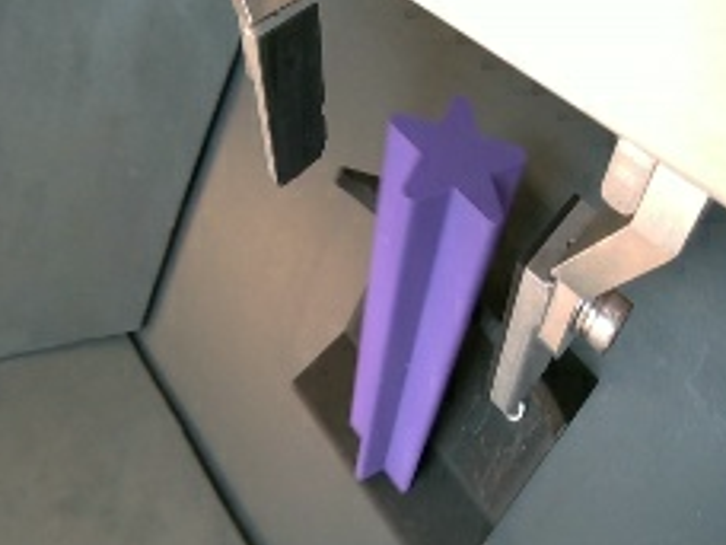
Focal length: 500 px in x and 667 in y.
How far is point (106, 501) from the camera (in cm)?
37.1
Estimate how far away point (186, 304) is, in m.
0.385
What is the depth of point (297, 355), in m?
0.330
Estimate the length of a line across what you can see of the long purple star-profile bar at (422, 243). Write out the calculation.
Real span ≈ 14.7 cm
Edges: (356, 430), (470, 109)
Span in the image = √((470 - 356)² + (430 - 109)²) = 341 px
